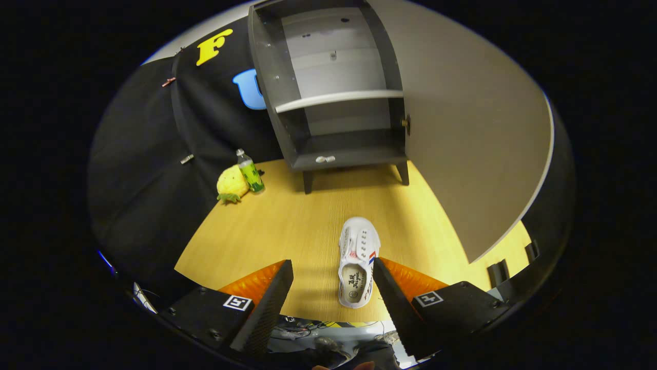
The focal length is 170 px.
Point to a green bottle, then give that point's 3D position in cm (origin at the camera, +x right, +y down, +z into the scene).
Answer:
[250, 171], at (-29.9, -8.3, 55.7)

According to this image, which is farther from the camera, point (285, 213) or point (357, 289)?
point (285, 213)

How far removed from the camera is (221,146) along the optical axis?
764mm

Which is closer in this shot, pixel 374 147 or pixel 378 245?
pixel 378 245

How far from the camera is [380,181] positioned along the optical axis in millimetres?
544

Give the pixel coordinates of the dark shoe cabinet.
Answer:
[334, 92]

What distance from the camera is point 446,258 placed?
286 millimetres

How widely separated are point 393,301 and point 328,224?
36.1 cm

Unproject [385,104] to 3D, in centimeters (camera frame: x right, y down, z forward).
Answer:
(21.2, -40.4, 56.9)

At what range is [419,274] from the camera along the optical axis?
98mm

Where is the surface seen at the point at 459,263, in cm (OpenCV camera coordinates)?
(28.4, 18.6, 26.4)

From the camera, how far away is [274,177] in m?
0.687

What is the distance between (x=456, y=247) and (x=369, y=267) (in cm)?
23.3

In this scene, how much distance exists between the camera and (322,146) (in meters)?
0.573

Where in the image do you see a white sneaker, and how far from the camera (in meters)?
(358,259), 0.272 meters

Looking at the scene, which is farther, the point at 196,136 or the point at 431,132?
the point at 196,136

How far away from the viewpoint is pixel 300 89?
0.548 meters

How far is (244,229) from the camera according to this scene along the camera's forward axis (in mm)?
472

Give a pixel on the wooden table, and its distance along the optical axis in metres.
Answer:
[287,226], 0.456 metres

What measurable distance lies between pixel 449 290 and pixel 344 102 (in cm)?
70.7

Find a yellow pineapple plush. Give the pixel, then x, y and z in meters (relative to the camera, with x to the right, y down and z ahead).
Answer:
[232,183], at (-0.394, -0.036, 0.575)

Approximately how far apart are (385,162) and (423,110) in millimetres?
210
